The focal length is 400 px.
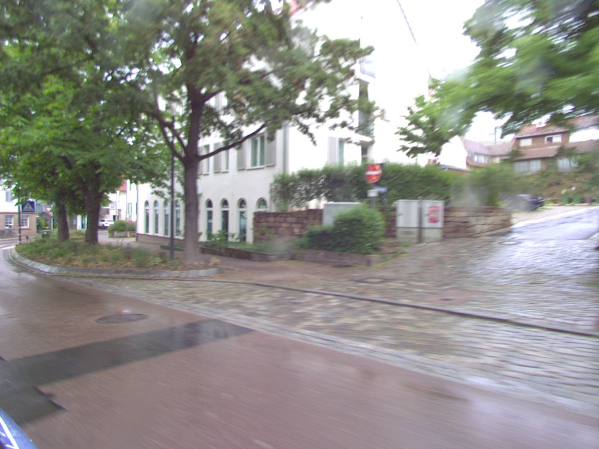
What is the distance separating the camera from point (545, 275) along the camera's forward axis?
8961mm

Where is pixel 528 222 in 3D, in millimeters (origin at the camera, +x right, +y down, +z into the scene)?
(10582, -90, 18099)

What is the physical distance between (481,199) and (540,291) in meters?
9.99

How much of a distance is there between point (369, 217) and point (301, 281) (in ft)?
12.5

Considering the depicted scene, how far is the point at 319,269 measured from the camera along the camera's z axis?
1161cm

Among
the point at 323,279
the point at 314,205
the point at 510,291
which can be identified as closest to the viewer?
the point at 510,291

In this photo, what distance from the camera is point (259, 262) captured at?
1393 cm

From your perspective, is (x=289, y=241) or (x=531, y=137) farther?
(x=531, y=137)

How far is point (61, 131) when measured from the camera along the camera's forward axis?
14.5 meters

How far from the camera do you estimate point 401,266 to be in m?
11.7

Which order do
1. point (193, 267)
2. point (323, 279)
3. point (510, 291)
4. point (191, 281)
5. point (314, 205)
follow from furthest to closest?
point (314, 205), point (193, 267), point (191, 281), point (323, 279), point (510, 291)

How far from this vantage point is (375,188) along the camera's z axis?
598 inches

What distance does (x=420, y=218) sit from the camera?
14.6 metres

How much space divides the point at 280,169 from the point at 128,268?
26.8 feet

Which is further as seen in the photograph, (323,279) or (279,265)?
(279,265)

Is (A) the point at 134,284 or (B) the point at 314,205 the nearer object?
(A) the point at 134,284

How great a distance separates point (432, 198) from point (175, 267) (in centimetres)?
955

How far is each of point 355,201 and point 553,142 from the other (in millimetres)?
40109

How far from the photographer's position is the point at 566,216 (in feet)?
65.3

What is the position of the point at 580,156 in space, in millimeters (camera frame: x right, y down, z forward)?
(29854, -7014, 41222)

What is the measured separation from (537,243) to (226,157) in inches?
615

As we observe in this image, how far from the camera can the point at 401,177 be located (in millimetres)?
15196

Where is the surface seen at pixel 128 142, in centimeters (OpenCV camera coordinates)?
(-784, -369, 1901)
